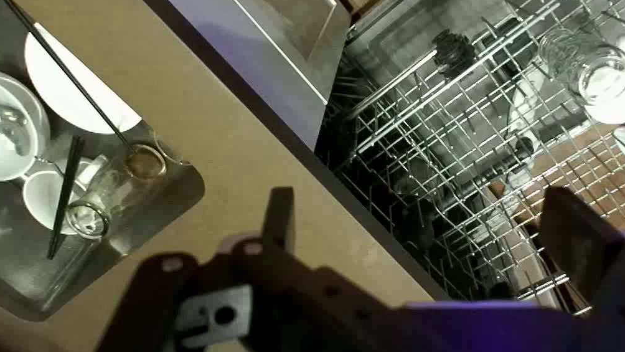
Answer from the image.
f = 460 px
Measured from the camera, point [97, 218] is 22.9 in away.
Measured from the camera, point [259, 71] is 20.3 in away.
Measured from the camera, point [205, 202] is 20.1 in away.
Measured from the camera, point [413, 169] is 34.3 in away.
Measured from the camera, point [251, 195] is 19.7 in away.
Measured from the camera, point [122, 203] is 24.0 in away.
